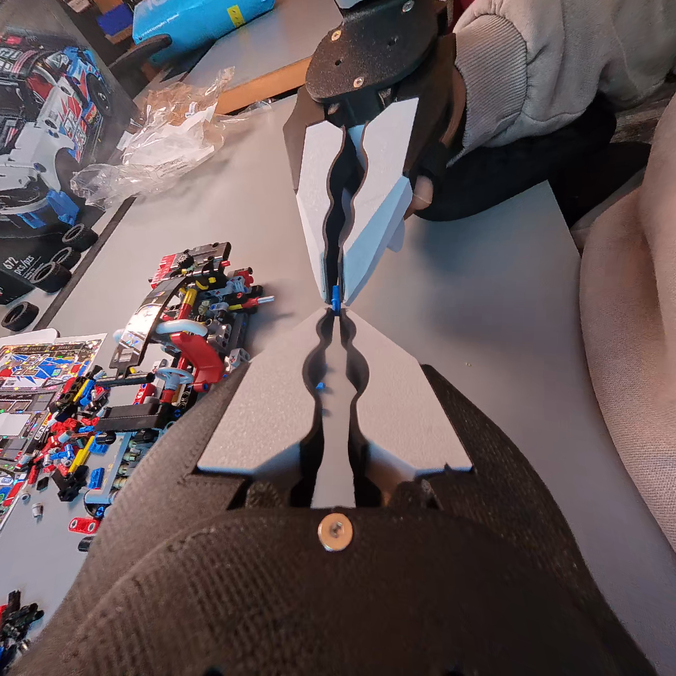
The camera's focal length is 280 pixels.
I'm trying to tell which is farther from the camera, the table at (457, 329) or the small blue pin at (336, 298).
That would be the table.
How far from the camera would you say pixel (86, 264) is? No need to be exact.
That's 0.43 m.
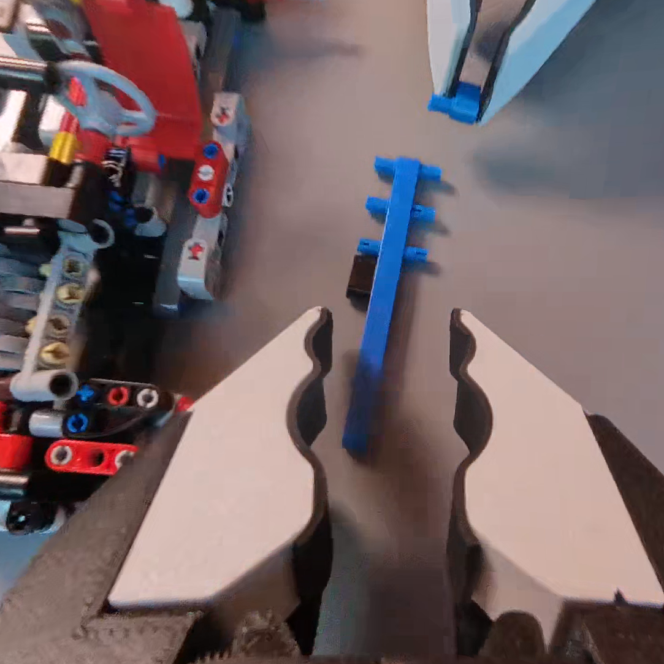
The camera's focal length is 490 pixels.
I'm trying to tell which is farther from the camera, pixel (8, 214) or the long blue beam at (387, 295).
That would be the long blue beam at (387, 295).
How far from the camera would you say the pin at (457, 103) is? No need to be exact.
That's 0.16 m.
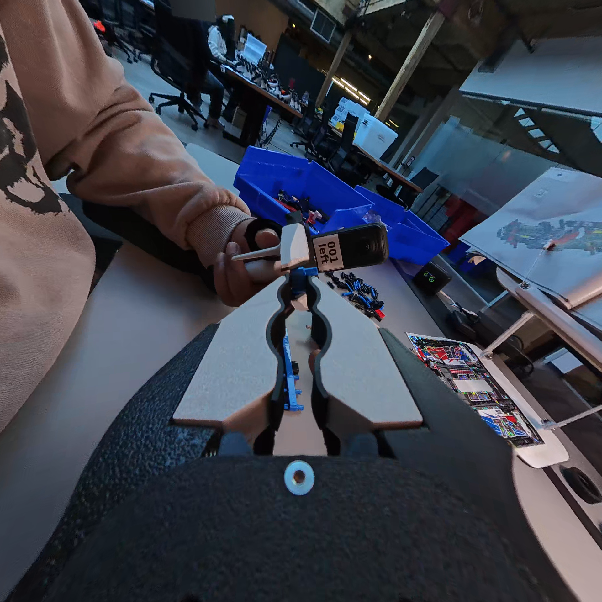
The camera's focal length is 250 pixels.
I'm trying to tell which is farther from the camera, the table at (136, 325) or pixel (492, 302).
That would be pixel (492, 302).
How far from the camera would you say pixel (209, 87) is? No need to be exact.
That's 2.73 m.
